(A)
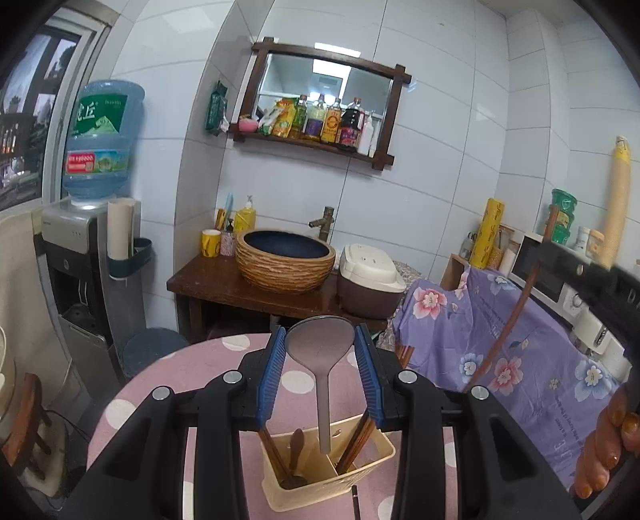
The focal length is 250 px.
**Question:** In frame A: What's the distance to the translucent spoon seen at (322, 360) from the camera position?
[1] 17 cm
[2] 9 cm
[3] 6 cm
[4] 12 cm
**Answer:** 4

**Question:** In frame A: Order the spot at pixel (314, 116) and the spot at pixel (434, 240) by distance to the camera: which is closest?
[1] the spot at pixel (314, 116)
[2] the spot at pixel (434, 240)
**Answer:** 1

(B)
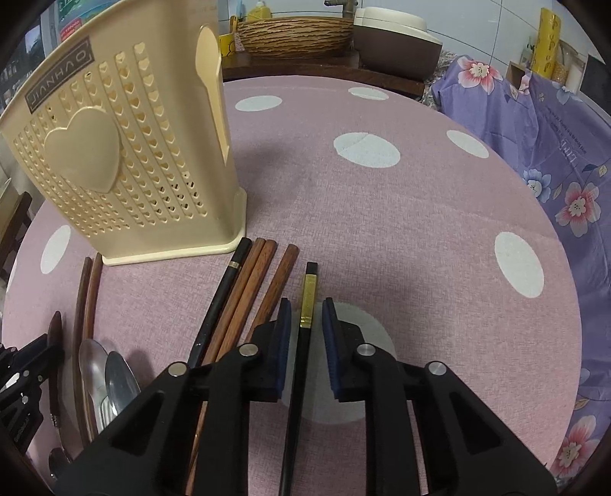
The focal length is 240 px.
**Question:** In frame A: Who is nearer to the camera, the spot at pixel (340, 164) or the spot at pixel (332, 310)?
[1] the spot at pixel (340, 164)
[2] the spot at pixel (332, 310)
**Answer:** 2

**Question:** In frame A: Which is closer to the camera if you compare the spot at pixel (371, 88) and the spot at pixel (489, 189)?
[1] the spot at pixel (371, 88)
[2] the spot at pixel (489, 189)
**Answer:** 1

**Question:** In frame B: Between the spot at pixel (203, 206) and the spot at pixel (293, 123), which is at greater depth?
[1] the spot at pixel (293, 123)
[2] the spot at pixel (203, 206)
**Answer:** 1

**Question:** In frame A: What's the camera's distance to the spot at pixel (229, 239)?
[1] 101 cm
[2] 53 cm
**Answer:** 1

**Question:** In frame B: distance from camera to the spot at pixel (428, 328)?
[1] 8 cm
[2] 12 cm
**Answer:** 2

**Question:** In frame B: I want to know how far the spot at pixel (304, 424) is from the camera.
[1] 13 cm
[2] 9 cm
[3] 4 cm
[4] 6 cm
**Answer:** 2

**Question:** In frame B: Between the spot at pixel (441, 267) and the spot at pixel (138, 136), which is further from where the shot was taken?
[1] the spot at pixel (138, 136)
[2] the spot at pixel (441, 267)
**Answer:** 2

